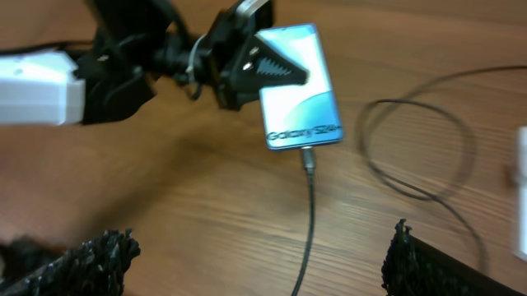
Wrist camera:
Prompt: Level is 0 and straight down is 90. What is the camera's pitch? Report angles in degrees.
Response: 64 degrees

